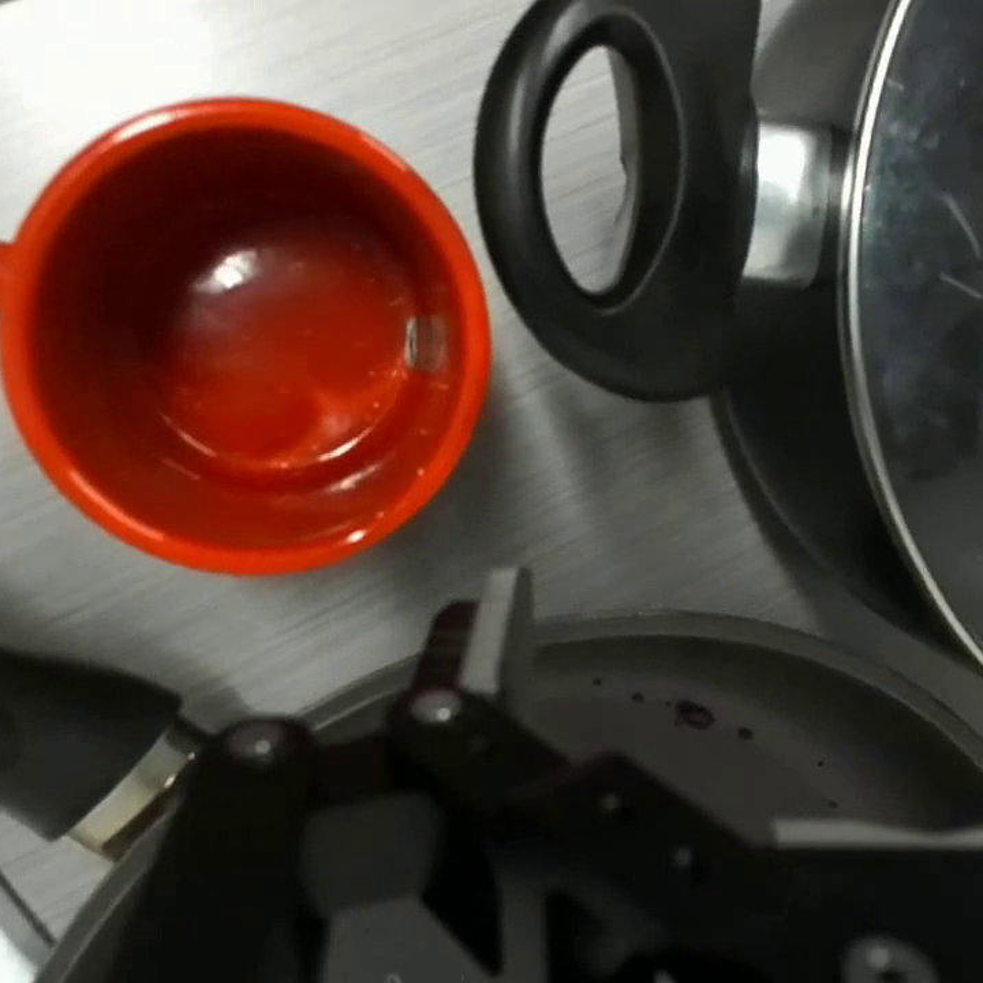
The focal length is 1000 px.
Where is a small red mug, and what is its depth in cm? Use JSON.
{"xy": [245, 336], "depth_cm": 26.6}
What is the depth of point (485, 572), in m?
0.29
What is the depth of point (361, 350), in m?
0.27
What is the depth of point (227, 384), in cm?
26.7
